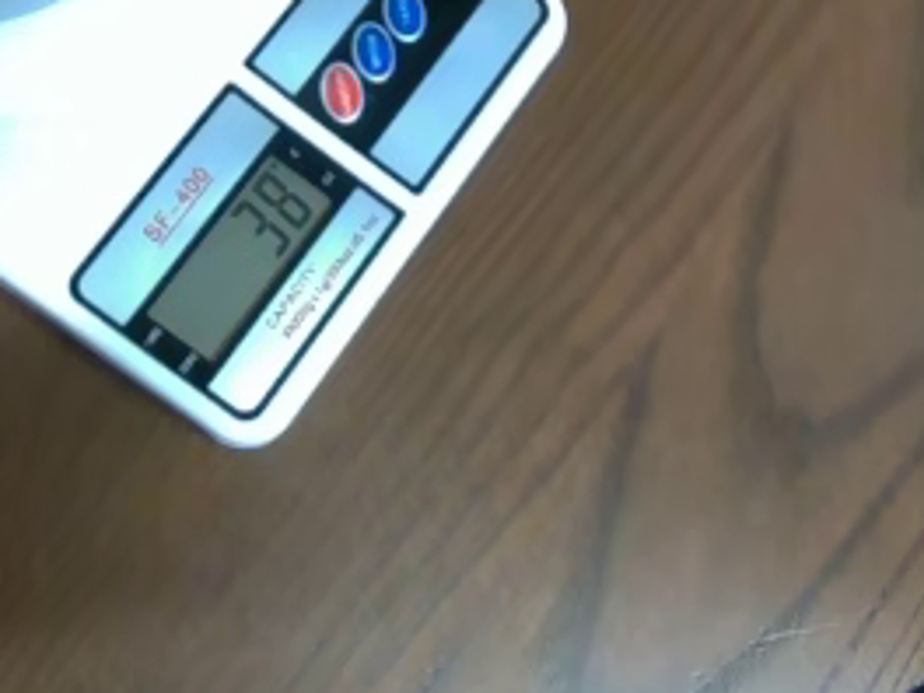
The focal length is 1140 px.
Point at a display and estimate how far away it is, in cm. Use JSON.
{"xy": [278, 211], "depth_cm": 28.3}
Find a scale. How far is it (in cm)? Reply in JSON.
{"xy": [187, 148], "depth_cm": 28.0}
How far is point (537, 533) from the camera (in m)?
0.29
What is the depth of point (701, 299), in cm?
31.1
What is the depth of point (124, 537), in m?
0.28
